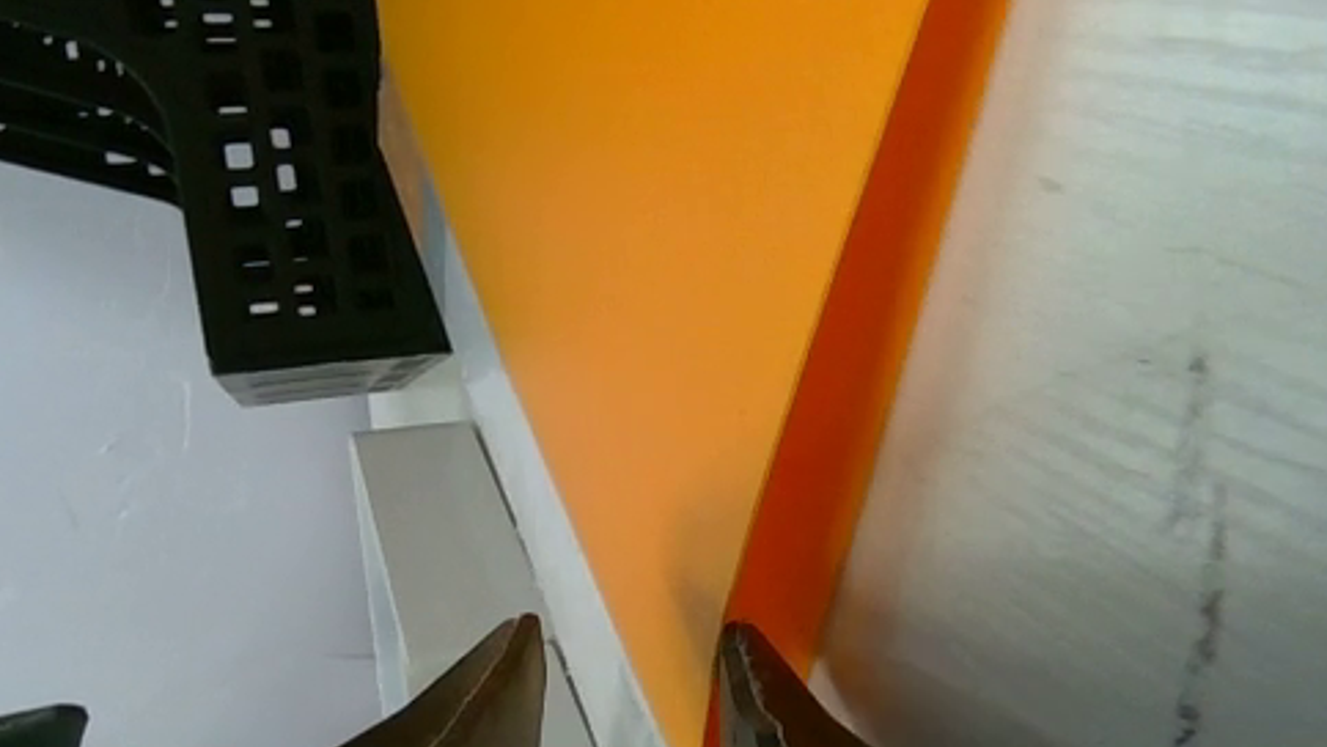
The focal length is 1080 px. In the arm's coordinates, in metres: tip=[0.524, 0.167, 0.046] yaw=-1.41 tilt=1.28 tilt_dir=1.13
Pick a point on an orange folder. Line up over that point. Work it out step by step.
Orange folder: pixel (655, 48)
Going straight down, the gripper lands at: (767, 618)
Offset right in the picture ≈ -0.031 m
Offset up in the picture ≈ 0.079 m
Picture right, in the arm's axes = (cos(yaw), sin(yaw)) = (cos(-1.41), sin(-1.41)) = (0.160, -0.987)
Picture up, in the arm's axes = (-sin(yaw), cos(yaw)) = (0.987, 0.160)
Move = offset right * picture right + offset up * picture up = -0.031 * (0.160, -0.987) + 0.079 * (0.987, 0.160) = (0.073, 0.043) m
Goal = tip + move = (0.524, 0.167) + (0.073, 0.043) = (0.597, 0.210) m
Distance to move = sqrt(0.073^2 + 0.043^2) = 0.085 m
Already lined up (within 0.02 m)? 0.085 >= 0.02, so no
